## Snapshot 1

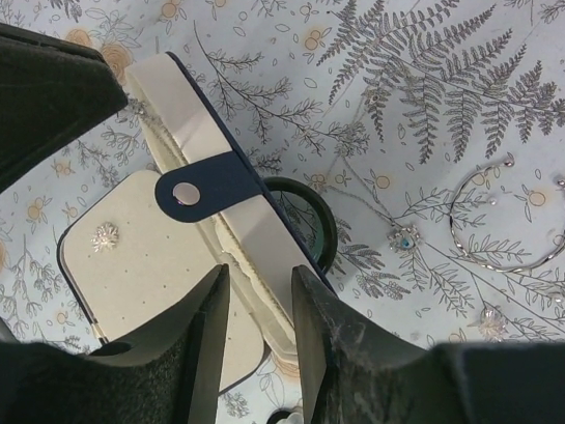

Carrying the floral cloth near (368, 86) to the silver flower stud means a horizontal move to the left in the frame.
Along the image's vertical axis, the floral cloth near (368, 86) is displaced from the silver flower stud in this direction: up.
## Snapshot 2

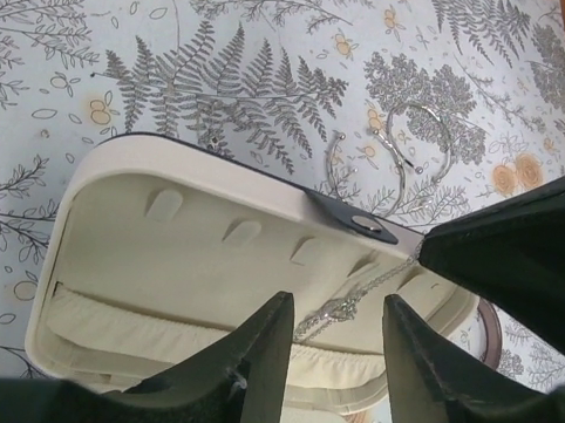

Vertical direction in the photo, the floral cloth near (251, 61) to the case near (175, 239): down.
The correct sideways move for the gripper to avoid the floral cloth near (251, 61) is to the right.
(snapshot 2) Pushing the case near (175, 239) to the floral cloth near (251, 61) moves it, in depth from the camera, farther
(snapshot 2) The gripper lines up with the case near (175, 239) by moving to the left.
